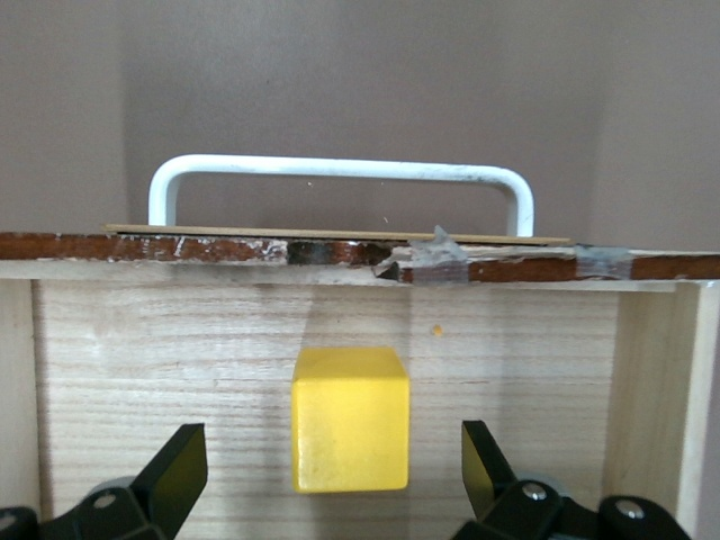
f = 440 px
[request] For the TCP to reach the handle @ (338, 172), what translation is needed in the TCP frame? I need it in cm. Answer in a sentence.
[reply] Move 0.1 cm to the right, 9.8 cm up and 2.9 cm forward.
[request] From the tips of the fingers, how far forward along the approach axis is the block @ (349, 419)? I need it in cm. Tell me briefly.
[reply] Around 1.2 cm to go.
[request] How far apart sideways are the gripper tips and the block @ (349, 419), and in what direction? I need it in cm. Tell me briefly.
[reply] Looks like 0.5 cm to the right.
